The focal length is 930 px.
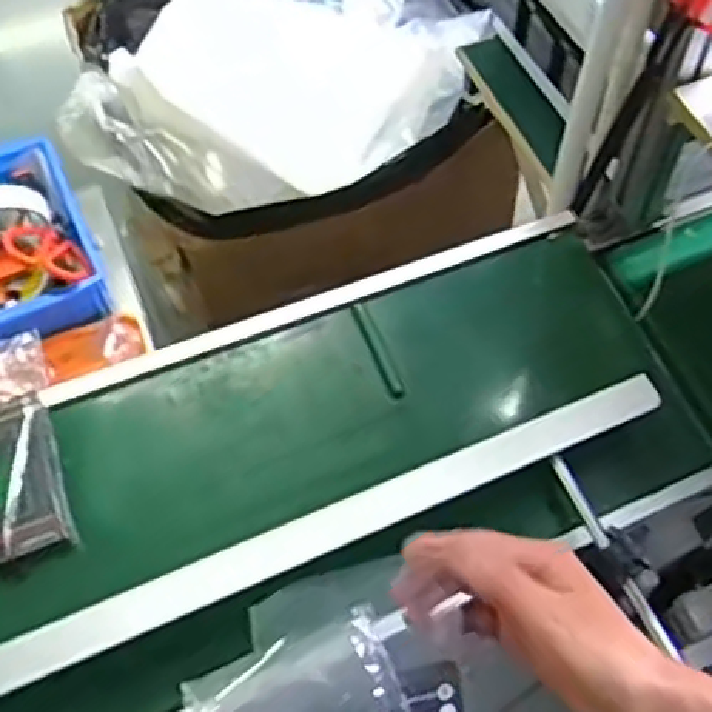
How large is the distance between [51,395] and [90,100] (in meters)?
0.501

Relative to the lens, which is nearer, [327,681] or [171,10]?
[327,681]

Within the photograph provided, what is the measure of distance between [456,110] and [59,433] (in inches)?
28.79

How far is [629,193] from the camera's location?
90.7 cm

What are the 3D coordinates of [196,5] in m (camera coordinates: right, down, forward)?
(-0.219, -0.483, 1.264)

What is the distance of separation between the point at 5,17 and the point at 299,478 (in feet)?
6.198

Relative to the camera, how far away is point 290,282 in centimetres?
120.5

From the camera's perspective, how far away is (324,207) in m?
1.151

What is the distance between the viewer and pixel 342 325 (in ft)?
2.693

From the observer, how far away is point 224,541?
29.10 inches

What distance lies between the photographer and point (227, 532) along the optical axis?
742mm

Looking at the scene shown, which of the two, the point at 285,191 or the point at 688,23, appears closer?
the point at 688,23

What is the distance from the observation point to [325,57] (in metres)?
1.295

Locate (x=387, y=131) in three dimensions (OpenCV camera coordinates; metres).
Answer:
(0.041, -0.294, 1.197)

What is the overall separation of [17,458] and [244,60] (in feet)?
2.399

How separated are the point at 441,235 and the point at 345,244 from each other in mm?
125

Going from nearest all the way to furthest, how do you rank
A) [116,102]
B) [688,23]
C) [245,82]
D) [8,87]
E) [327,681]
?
1. [327,681]
2. [688,23]
3. [116,102]
4. [245,82]
5. [8,87]

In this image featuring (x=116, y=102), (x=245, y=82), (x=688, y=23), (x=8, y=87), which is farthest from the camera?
(x=8, y=87)

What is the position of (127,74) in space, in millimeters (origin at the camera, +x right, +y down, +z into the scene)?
(-294, -365, 1208)

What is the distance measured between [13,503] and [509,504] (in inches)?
14.98

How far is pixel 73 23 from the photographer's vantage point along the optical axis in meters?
1.307

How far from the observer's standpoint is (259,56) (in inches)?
51.17

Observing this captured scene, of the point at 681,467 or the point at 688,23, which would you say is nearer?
the point at 688,23
